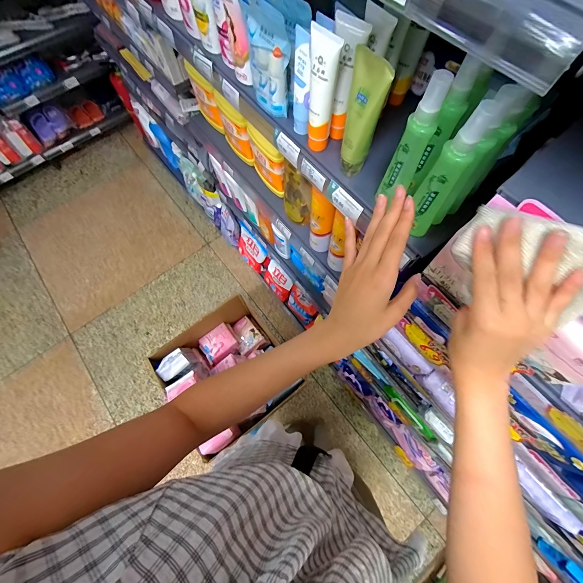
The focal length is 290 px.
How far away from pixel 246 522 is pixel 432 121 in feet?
1.375

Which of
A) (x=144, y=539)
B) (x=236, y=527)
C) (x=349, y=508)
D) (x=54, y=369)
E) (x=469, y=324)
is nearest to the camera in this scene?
(x=144, y=539)

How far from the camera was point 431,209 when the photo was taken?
36.9cm

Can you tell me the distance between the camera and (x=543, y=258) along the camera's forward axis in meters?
0.230

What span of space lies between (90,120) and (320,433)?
2.030 m

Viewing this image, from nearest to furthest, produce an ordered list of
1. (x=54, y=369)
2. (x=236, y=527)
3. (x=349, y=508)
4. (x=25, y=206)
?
(x=236, y=527), (x=349, y=508), (x=54, y=369), (x=25, y=206)

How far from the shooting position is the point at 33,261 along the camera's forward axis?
1587 mm

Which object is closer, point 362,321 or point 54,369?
point 362,321

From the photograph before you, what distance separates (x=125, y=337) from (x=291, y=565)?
1561 mm

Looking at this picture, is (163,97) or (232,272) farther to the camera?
(232,272)

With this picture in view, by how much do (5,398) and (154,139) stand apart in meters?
1.500

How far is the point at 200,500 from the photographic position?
0.750 feet

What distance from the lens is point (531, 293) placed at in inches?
9.51

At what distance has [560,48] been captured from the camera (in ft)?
0.548

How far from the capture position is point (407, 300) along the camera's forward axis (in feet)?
0.993

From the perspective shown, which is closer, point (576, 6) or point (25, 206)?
point (576, 6)

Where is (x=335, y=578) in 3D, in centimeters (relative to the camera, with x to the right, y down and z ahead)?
(3.3, 21.7, 21.8)

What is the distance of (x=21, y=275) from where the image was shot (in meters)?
1.587

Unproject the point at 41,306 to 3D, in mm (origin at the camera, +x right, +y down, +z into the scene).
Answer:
(-1340, 80, 1548)

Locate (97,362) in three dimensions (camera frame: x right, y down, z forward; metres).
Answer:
(-0.999, 0.367, 1.483)

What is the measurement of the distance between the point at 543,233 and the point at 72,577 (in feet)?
1.275

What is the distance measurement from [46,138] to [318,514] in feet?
6.975

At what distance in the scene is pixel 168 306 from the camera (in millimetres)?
1574
